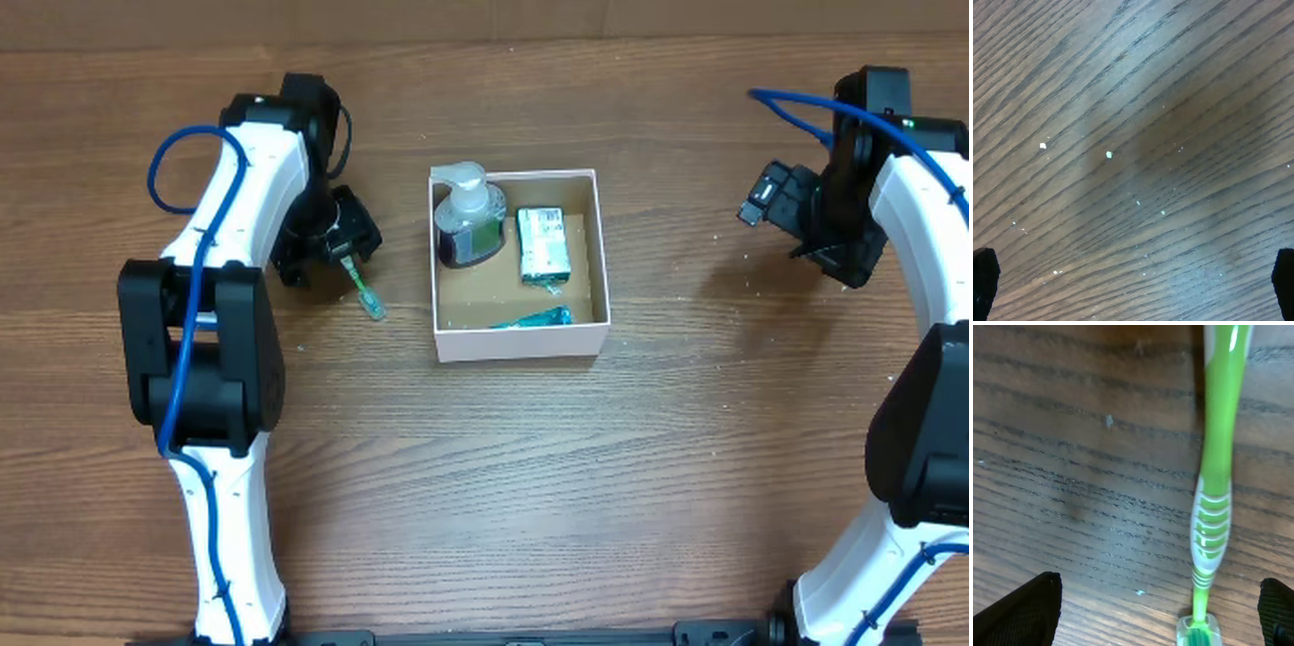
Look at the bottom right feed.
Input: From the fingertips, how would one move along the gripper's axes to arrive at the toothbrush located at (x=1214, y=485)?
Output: Right by 1.9 centimetres, then up by 3.0 centimetres, then forward by 1.6 centimetres.
